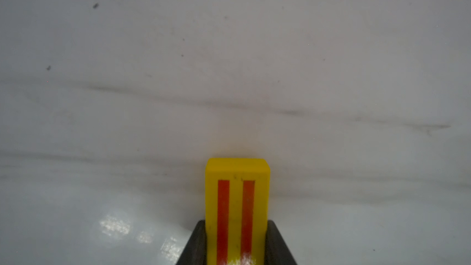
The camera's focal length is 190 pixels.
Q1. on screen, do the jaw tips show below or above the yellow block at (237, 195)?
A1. below

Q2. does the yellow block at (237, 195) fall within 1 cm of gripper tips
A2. no

